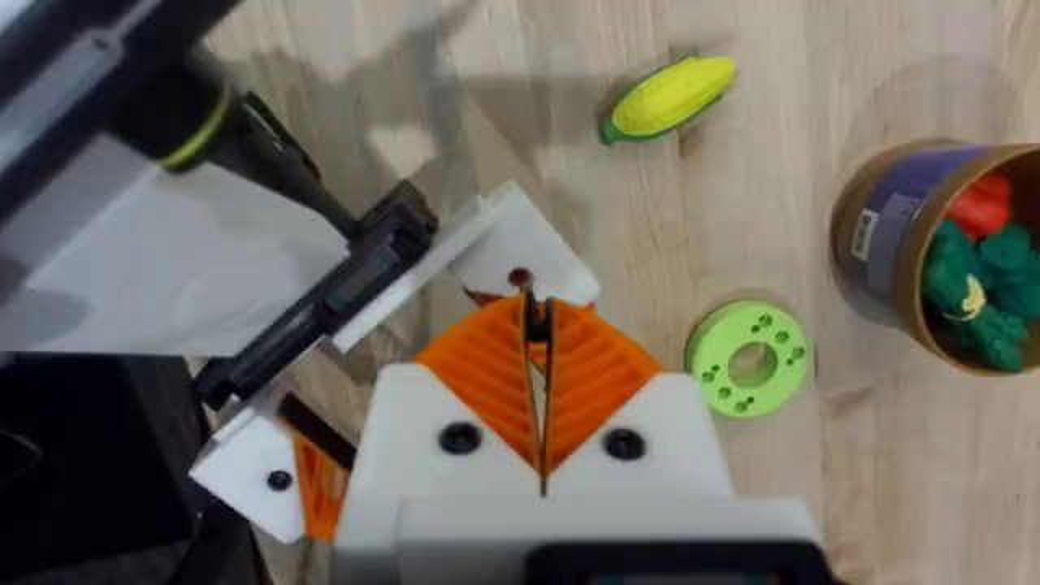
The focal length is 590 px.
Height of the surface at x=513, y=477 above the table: 31 cm.
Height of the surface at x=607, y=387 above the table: 28 cm.
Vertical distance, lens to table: 40 cm.
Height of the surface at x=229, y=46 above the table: 0 cm.
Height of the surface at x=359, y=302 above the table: 20 cm.
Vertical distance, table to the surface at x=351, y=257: 20 cm.
